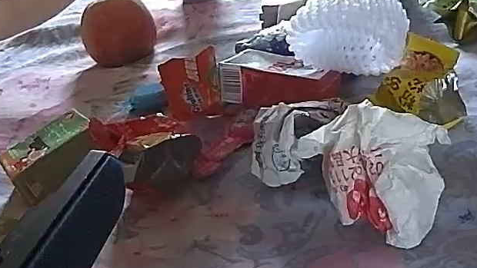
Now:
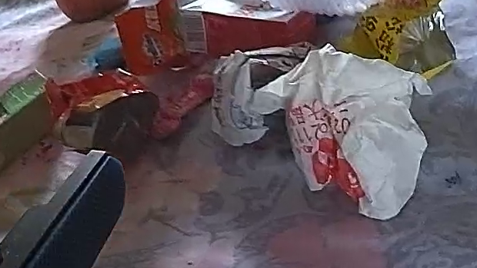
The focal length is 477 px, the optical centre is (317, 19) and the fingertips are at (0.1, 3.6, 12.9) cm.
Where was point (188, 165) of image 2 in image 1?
[227, 202]
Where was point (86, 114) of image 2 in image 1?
[133, 153]
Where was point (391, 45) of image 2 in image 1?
[413, 102]
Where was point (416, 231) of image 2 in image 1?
[436, 258]
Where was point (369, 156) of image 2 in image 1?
[398, 194]
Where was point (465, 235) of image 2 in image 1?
out of view
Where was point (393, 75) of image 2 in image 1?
[420, 127]
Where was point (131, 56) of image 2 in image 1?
[174, 103]
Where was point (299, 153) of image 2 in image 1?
[335, 192]
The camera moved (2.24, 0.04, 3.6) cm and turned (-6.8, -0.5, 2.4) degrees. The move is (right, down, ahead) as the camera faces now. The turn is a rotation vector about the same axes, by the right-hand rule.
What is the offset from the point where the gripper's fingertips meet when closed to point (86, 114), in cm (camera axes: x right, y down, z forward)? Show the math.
In image 1: (133, 153)
Lens distortion: too large to triangulate
Depth by eye ≈ 24.2 cm
Right of the camera ≈ -13.0 cm
Down from the camera ≈ 5.4 cm
From the fingertips = (right, down, depth) − fingertips = (-13.0, 5.4, 24.2) − (0.1, 3.6, 12.9) = (-13.1, 1.8, 11.3) cm
Between the fingers? no
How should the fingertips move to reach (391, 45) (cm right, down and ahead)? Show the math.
In image 1: (413, 102)
Lens distortion: small
With the camera's turn undone = (413, 102) rotated by (6.8, 0.5, -2.4) degrees = (418, 41)
Shift in x = 418 − 391 = 27 px
Pixels from centre = 418 − 317 = 101 px
Depth = (focal length × move right − pixels from centre × move ahead) / shift = (477 × 2.24 − 101 × 3.6) / 27 = (1068.48 − 363.6) / 27 = 704.88 / 27 = 26.1 cm
Right of the camera = (x − centre x) × depth / focal length = (391 − 317) × 26.1 / 477 = 4.0 cm
Down from the camera = (y − centre y) × depth / focal length = (45 − 19) × 26.1 / 477 = 1.4 cm
From the fingertips = (right, down, depth) − fingertips = (4.0, 1.4, 26.1) − (0.1, 3.6, 12.9) = (3.9, -2.2, 13.2) cm
Between the fingers? no
